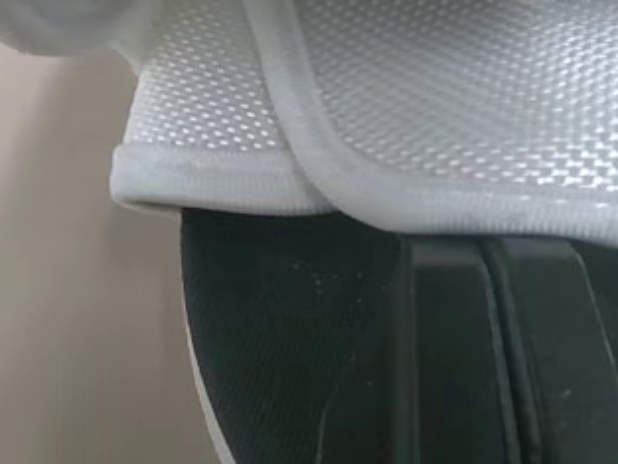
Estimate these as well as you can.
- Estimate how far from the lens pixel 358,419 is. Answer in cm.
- 6.2 cm.
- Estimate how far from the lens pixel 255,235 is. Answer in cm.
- 10.4 cm.
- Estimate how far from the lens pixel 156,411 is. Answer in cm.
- 11.7 cm.
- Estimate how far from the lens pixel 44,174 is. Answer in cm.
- 15.7 cm.
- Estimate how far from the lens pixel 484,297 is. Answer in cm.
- 6.6 cm.
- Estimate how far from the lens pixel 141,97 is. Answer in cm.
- 11.0 cm.
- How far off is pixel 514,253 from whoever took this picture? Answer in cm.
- 7.0 cm.
